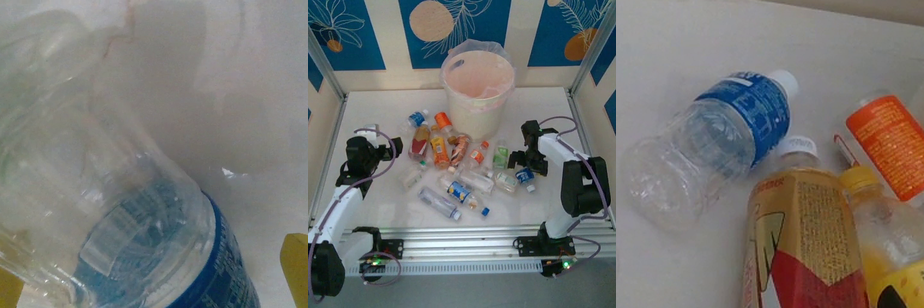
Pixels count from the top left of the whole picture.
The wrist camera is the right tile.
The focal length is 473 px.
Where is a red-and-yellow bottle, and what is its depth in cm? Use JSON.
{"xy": [802, 303], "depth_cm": 23.2}
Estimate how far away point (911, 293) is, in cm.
26.4
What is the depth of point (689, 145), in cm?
28.5
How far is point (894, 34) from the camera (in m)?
0.532
